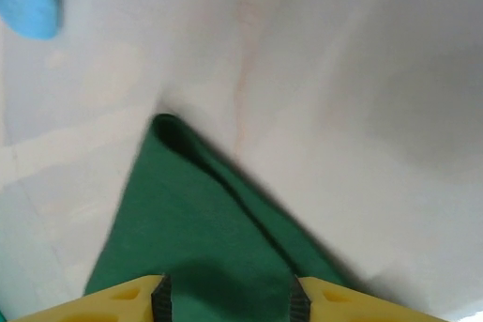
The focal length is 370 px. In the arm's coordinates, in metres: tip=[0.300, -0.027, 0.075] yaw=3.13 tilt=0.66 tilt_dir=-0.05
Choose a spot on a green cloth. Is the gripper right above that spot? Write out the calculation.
Green cloth: at (195, 222)
Where the gripper would land: (332, 195)
Error right in the picture ≈ -0.067 m
Error up in the picture ≈ -0.039 m
Picture right, in the arm's axes = (cos(yaw), sin(yaw)) = (cos(3.13), sin(3.13)) = (-1.000, 0.012)
Picture up, in the arm's axes = (-sin(yaw), cos(yaw)) = (-0.012, -1.000)
Move = error right · picture right + error up · picture up = -0.067 · (-1.000, 0.012) + (-0.039) · (-0.012, -1.000) = (0.067, 0.038) m
Target = tip + move = (0.300, -0.027) + (0.067, 0.038) = (0.367, 0.011) m
Length of the move = √(0.067² + 0.038²) = 0.077 m
Lined up (within 0.02 m)? 0.077 ≥ 0.02, so no
